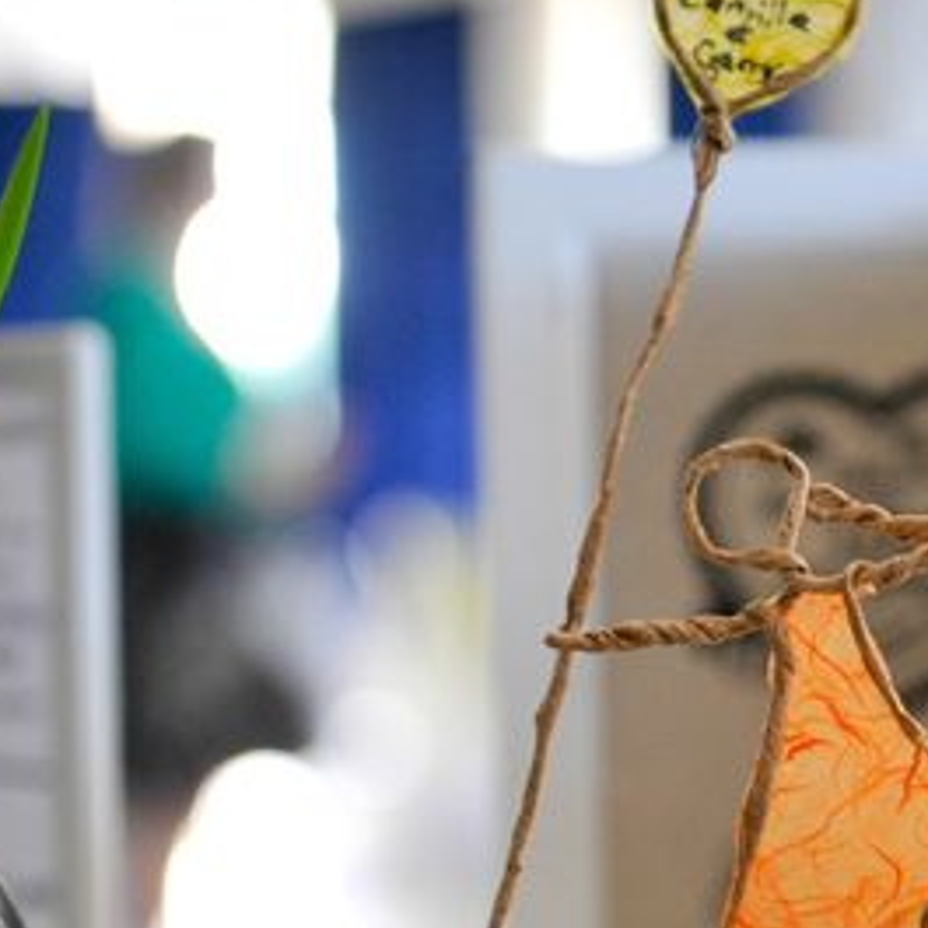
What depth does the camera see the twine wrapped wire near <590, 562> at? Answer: 69.9 cm
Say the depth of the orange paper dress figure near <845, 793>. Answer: 67.0 cm
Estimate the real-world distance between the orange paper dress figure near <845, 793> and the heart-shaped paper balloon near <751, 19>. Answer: 13.3 cm
